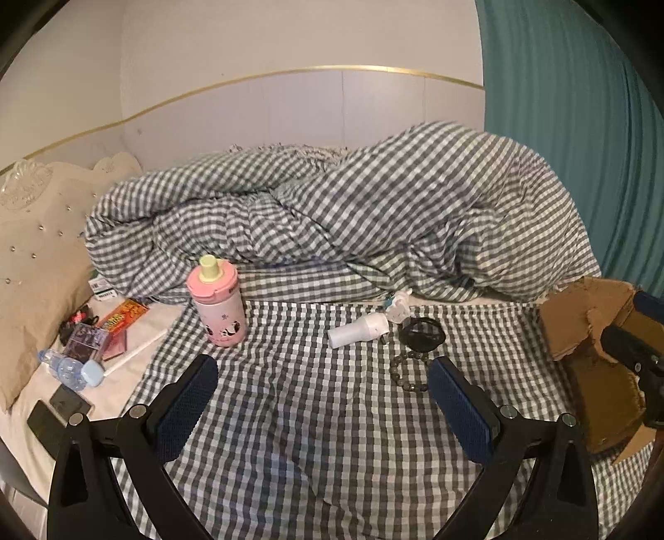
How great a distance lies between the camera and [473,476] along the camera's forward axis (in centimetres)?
21.0

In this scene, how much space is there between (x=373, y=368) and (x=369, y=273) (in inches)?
7.05

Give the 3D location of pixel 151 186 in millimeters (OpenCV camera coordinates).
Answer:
(-334, -192, 391)

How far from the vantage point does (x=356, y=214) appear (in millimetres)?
397

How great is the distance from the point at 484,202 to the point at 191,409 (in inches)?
19.75

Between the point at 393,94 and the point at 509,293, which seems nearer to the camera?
the point at 509,293

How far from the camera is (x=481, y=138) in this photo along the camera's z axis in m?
0.35

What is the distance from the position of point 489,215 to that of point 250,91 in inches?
46.62

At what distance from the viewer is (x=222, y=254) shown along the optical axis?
463mm

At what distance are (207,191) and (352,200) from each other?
0.29 meters

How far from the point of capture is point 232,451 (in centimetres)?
26.5

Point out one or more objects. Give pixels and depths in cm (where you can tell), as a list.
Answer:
- white plastic tube [358,331]: 40.0 cm
- dark beaded bracelet [409,372]
- pale green spout [209,268]: 34.9 cm
- grey-and-white checked bed sheet [291,436]: 28.5 cm

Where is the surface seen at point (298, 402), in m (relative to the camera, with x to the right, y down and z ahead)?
(-0.033, 0.161, 0.324)

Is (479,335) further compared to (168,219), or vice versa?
(168,219)

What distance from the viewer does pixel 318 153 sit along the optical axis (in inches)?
24.67

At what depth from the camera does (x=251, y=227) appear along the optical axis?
0.43m

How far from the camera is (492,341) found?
38.1 centimetres

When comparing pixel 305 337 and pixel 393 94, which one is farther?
pixel 393 94
